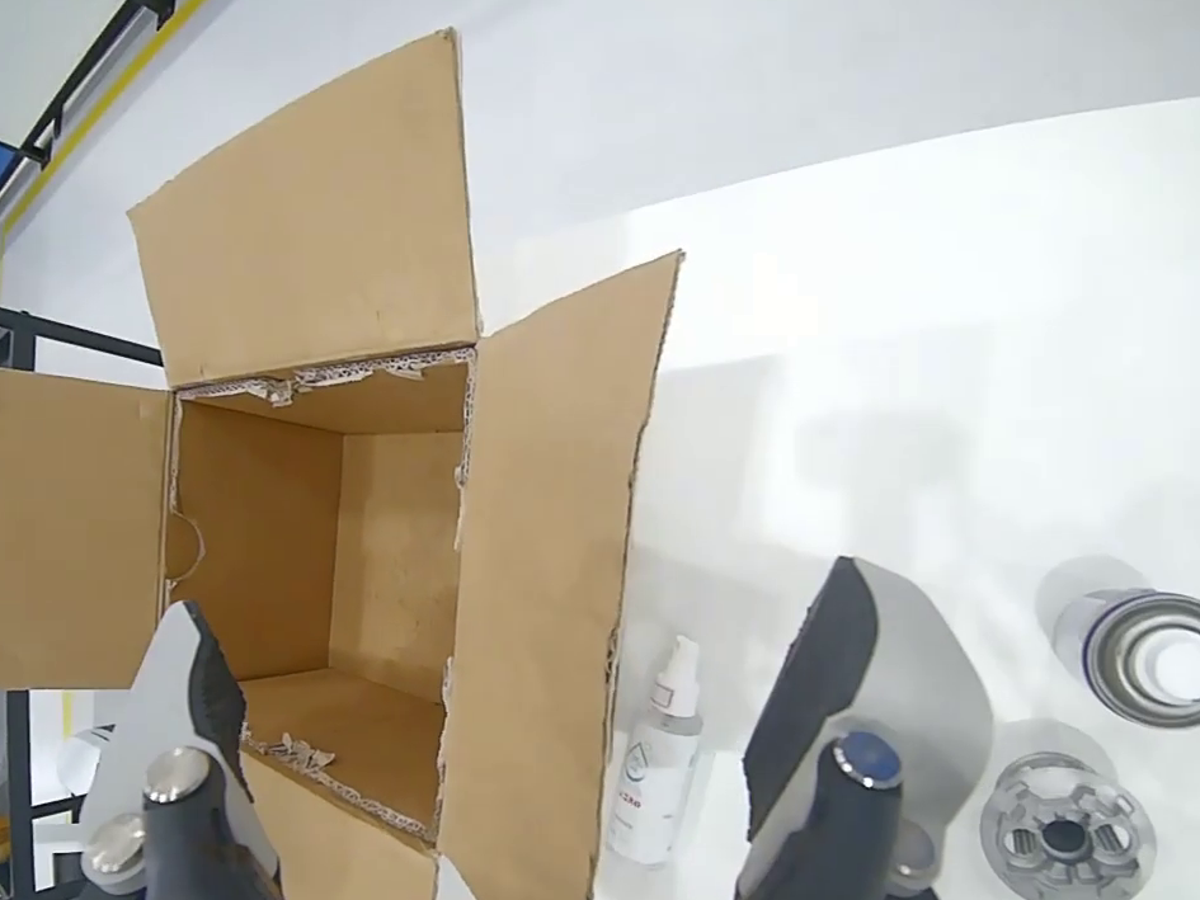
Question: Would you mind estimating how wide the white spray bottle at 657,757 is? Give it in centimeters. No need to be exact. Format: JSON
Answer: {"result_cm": 4}

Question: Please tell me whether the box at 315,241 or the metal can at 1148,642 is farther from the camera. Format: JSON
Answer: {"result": "box"}

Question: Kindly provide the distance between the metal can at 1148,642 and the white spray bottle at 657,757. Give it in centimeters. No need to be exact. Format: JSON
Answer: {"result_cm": 23}

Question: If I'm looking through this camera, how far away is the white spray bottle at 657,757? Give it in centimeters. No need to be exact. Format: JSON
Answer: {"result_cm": 36}

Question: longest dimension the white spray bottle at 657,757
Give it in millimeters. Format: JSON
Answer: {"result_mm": 133}

